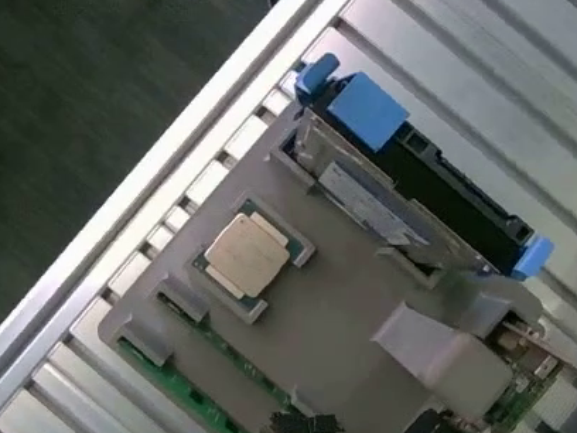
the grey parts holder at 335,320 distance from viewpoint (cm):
36
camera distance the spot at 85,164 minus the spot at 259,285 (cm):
86
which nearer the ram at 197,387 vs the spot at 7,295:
ram at 197,387
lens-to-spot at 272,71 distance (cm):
38
